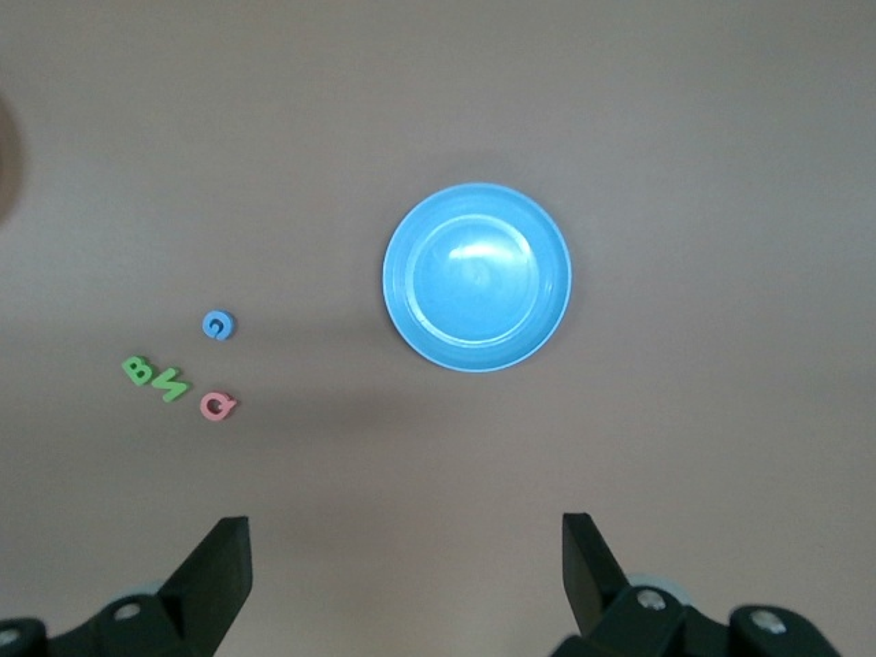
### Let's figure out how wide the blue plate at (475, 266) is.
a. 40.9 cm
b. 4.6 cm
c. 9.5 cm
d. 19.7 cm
d. 19.7 cm

